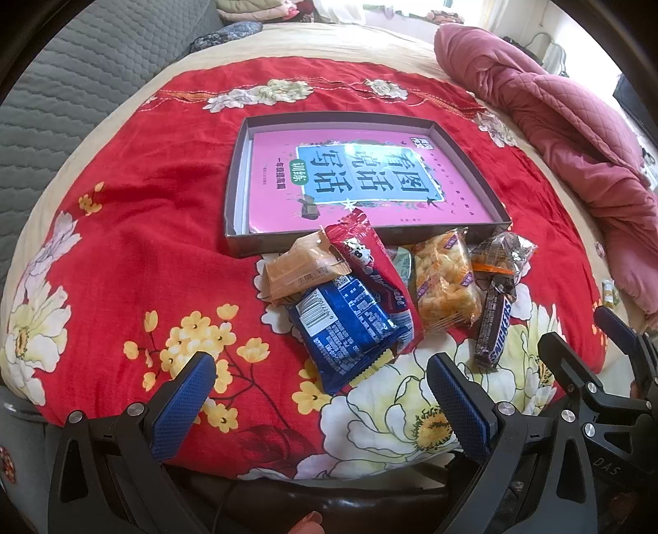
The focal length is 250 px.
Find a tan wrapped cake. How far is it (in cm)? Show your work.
Location: (304, 267)
Endpoints: (293, 244), (311, 287)
Apparent size = sqrt((311 - 293)^2 + (287 - 244)^2) = 47 px
Real size: about 3.2 cm
Distance = focal length * real size / apparent size = 250 * 3.2 / 47 = 17.0 cm
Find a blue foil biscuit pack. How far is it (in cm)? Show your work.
Location: (350, 332)
Endpoints: (307, 291), (368, 367)
Apparent size = sqrt((368 - 307)^2 + (367 - 291)^2) = 97 px
Real size: about 6.7 cm
Distance = focal length * real size / apparent size = 250 * 6.7 / 97 = 17.3 cm
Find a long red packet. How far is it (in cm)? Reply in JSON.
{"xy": [372, 271], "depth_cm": 16.6}
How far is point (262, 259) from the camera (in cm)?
21.1
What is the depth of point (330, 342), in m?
0.161
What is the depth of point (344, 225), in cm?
17.0
